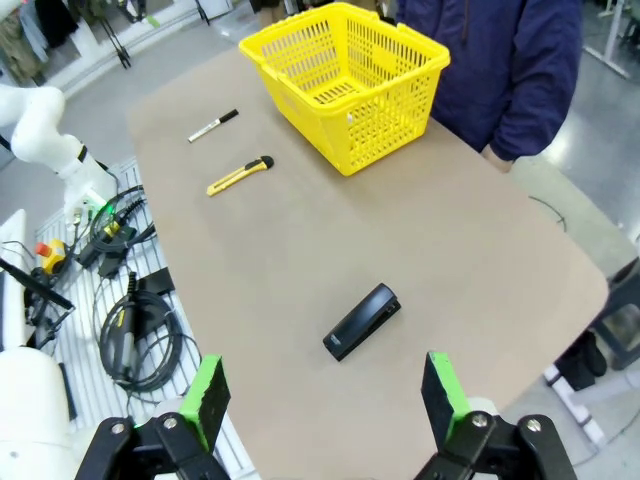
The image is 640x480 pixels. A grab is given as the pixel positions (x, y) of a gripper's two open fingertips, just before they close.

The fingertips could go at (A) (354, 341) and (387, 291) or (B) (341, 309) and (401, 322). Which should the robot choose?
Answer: B

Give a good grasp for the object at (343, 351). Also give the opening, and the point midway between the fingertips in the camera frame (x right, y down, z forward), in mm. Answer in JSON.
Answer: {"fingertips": [[345, 306], [378, 343]], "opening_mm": 70, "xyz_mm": [56, 103, 481]}

